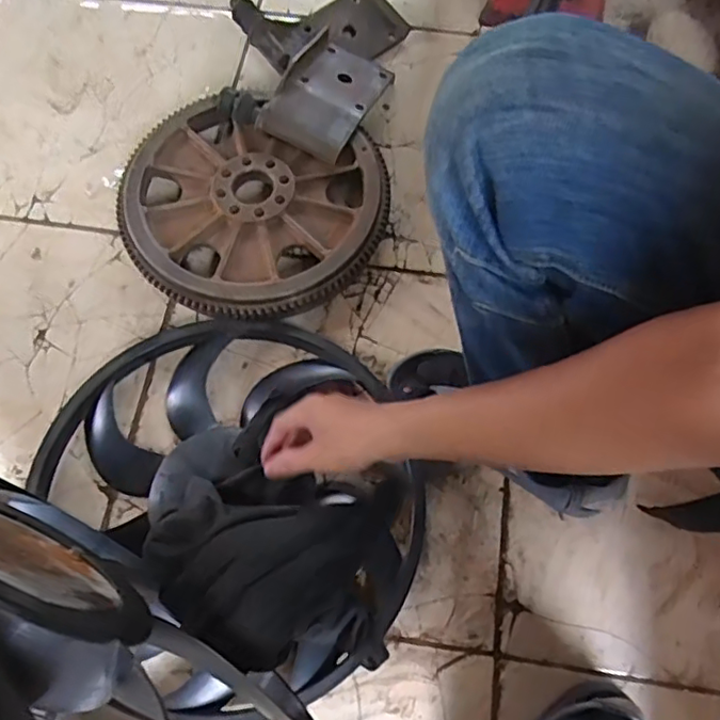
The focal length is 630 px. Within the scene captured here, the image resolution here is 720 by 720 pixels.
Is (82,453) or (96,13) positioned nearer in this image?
(82,453)

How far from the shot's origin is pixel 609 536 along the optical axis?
64.2 cm

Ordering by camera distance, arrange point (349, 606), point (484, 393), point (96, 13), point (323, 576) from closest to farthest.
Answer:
point (484, 393)
point (323, 576)
point (349, 606)
point (96, 13)

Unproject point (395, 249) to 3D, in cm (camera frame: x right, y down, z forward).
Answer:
(4.3, -13.7, 77.8)

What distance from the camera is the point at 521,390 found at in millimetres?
389

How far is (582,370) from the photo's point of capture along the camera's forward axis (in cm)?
35.9

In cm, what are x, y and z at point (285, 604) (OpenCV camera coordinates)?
(-5.6, 18.4, 47.6)

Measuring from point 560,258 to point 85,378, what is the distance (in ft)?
1.821

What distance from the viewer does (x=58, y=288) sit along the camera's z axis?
74.4cm

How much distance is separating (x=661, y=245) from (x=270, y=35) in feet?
2.256

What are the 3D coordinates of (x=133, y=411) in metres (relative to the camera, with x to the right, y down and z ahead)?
(-0.250, 0.057, 0.693)

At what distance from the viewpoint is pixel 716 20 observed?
874 millimetres

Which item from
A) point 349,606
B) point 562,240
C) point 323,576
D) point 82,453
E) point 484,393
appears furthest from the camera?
point 82,453

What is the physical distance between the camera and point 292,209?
2.431 ft

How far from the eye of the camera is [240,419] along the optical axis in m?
0.687

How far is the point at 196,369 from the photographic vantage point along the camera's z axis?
0.708 m

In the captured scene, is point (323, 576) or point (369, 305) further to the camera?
point (369, 305)

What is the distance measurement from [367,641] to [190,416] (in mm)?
296

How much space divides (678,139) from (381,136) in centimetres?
59.4

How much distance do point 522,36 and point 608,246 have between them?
0.350ft

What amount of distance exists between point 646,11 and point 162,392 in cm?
86.9

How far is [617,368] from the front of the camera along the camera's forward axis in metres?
0.340

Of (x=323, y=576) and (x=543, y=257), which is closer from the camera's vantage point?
(x=543, y=257)
